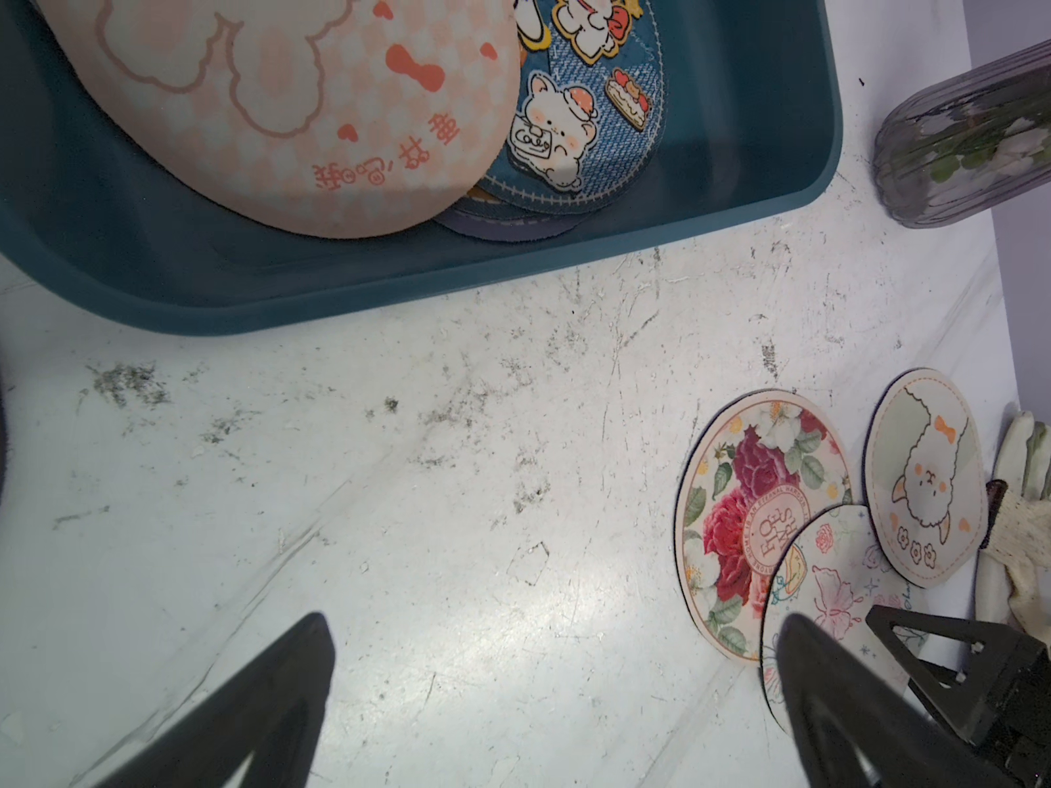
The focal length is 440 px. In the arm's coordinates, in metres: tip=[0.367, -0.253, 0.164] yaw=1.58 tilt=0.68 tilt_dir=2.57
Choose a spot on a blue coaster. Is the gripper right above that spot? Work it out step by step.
Blue coaster: pixel (586, 127)
Spot straight below the gripper: (452, 517)
Gap right in the image: about 0.066 m
Gap up in the image: about 0.197 m
Image right, in the arm's axes = (cos(yaw), sin(yaw)) = (cos(1.58), sin(1.58)) = (-0.009, 1.000)
Image up, in the arm's axes = (-sin(yaw), cos(yaw)) = (-1.000, -0.009)
Move = gap right * image right + gap up * image up = 0.066 * (-0.009, 1.000) + 0.197 * (-1.000, -0.009) = (-0.198, 0.064) m
Target = tip + move = (0.367, -0.253) + (-0.198, 0.064) = (0.169, -0.189) m
Distance to move = sqrt((-0.198)^2 + 0.064^2) = 0.208 m
Lined up (within 0.02 m)? 0.208 >= 0.02, so no
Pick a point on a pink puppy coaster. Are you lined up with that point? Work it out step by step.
Pink puppy coaster: pixel (328, 113)
Spot straight below the gripper: (452, 517)
Gap right in the image: about -0.059 m
Gap up in the image: about 0.170 m
Image right, in the arm's axes = (cos(yaw), sin(yaw)) = (cos(1.58), sin(1.58)) = (-0.009, 1.000)
Image up, in the arm's axes = (-sin(yaw), cos(yaw)) = (-1.000, -0.009)
Move = gap right * image right + gap up * image up = -0.059 * (-0.009, 1.000) + 0.170 * (-1.000, -0.009) = (-0.169, -0.061) m
Target = tip + move = (0.367, -0.253) + (-0.169, -0.061) = (0.198, -0.314) m
Distance to move = sqrt((-0.169)^2 + (-0.061)^2) = 0.180 m
Lined up (within 0.02 m)? 0.180 >= 0.02, so no
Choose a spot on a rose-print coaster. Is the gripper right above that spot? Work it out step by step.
Rose-print coaster: pixel (766, 471)
Spot straight below the gripper: (452, 517)
Gap right in the image: about 0.218 m
Gap up in the image: about 0.012 m
Image right, in the arm's axes = (cos(yaw), sin(yaw)) = (cos(1.58), sin(1.58)) = (-0.009, 1.000)
Image up, in the arm's axes = (-sin(yaw), cos(yaw)) = (-1.000, -0.009)
Move = gap right * image right + gap up * image up = 0.218 * (-0.009, 1.000) + 0.012 * (-1.000, -0.009) = (-0.014, 0.218) m
Target = tip + move = (0.367, -0.253) + (-0.014, 0.218) = (0.353, -0.035) m
Distance to move = sqrt((-0.014)^2 + 0.218^2) = 0.218 m
Lined up (within 0.02 m)? 0.218 >= 0.02, so no
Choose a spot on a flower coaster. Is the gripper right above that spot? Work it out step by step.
Flower coaster: pixel (836, 576)
Spot straight below the gripper: (452, 517)
Gap right in the image: about 0.292 m
Gap up in the image: about -0.066 m
Image right, in the arm's axes = (cos(yaw), sin(yaw)) = (cos(1.58), sin(1.58)) = (-0.009, 1.000)
Image up, in the arm's axes = (-sin(yaw), cos(yaw)) = (-1.000, -0.009)
Move = gap right * image right + gap up * image up = 0.292 * (-0.009, 1.000) + (-0.066) * (-1.000, -0.009) = (0.063, 0.293) m
Target = tip + move = (0.367, -0.253) + (0.063, 0.293) = (0.430, 0.040) m
Distance to move = sqrt(0.063^2 + 0.293^2) = 0.300 m
Lined up (within 0.02 m)? 0.300 >= 0.02, so no
